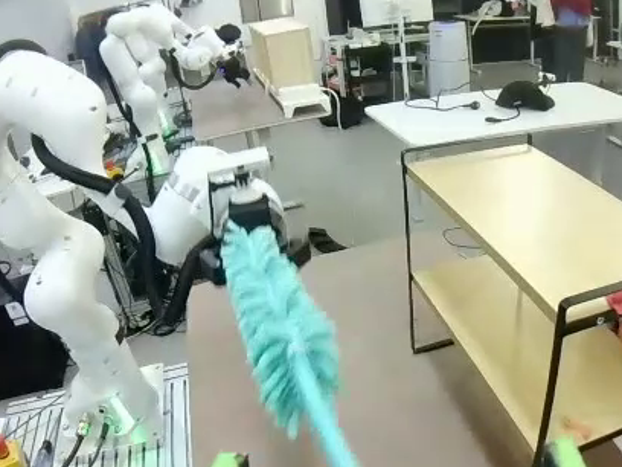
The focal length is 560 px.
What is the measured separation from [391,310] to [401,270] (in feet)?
0.436

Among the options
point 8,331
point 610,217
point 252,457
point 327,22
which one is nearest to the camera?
point 610,217

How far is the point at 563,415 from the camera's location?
51.9 cm

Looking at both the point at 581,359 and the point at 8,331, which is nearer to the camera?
the point at 581,359

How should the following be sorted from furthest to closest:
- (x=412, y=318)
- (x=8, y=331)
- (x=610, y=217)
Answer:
1. (x=8, y=331)
2. (x=412, y=318)
3. (x=610, y=217)

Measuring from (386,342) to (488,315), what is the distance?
0.267 meters

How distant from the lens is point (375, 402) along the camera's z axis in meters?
0.818

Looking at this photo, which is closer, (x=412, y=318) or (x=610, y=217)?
(x=610, y=217)

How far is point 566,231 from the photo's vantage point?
50.4cm

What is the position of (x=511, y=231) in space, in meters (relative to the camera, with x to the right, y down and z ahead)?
(0.198, -0.005, 0.529)

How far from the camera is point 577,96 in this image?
2130 millimetres

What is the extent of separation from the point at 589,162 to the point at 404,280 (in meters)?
2.312

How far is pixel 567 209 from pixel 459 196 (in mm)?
126

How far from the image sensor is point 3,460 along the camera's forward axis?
3.250ft

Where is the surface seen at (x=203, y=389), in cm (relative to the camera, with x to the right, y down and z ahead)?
(-18.9, 26.6, 92.4)

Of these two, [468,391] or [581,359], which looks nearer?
[581,359]

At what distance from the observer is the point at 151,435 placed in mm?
1042

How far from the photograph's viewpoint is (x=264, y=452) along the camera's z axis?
774 mm

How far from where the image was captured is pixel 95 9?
16.788ft

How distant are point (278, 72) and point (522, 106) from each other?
3.508 ft

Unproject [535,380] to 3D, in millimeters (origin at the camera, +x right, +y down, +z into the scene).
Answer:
(253, 162, 575)

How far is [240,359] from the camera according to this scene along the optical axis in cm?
98.0

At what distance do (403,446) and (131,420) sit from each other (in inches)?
23.43
